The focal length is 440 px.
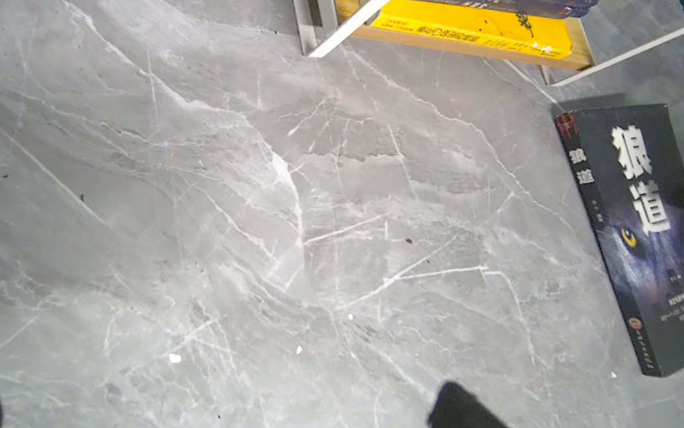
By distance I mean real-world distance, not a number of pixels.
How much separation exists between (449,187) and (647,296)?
8.48 inches

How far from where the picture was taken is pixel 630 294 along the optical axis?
1.490ft

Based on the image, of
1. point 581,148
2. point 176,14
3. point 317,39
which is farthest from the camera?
point 581,148

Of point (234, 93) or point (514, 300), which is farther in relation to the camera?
point (514, 300)

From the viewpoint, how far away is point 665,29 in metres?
0.699

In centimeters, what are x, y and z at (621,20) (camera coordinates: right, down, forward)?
(32.3, -22.5, 62.7)

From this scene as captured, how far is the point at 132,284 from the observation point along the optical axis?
0.638ft

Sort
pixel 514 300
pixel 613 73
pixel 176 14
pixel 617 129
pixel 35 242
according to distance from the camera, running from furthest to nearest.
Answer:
pixel 613 73
pixel 617 129
pixel 514 300
pixel 176 14
pixel 35 242

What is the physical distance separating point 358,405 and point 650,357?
0.292 meters

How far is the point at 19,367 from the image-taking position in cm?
15.9

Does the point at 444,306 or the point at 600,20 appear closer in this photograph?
the point at 444,306

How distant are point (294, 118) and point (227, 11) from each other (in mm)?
76

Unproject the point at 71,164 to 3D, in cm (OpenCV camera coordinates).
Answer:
(-12.7, -2.1, 18.3)

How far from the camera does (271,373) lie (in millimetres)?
235

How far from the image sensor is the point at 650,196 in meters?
0.507

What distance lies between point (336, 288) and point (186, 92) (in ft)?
0.449

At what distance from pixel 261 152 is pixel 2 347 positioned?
15.8 centimetres

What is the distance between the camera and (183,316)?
20.9cm

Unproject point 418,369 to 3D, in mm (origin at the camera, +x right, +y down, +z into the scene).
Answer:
(40, 86, 300)

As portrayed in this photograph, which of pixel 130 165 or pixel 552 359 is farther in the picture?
pixel 552 359

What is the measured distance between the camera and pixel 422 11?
11.55 inches

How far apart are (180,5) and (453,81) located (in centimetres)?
23.6

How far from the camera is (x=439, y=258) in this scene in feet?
1.091
